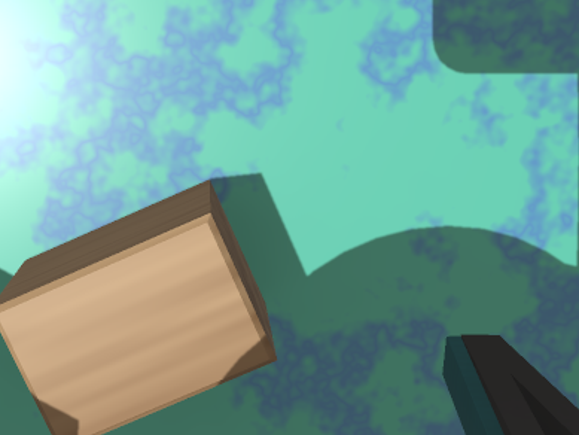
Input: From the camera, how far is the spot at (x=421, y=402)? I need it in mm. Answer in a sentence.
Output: From the lens, the spot at (x=421, y=402) is about 171 millimetres away.
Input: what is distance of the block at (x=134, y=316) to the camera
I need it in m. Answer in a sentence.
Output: Looking through the camera, the block at (x=134, y=316) is about 0.134 metres away.
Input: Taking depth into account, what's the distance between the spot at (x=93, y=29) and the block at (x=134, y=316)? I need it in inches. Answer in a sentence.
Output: From the spot at (x=93, y=29) to the block at (x=134, y=316) it is 1.9 inches.
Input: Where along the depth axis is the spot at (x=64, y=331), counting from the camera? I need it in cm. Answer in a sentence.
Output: The depth of the spot at (x=64, y=331) is 13.3 centimetres.
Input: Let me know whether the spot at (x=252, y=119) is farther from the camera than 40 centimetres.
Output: No
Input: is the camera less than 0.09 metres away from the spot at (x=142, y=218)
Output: No
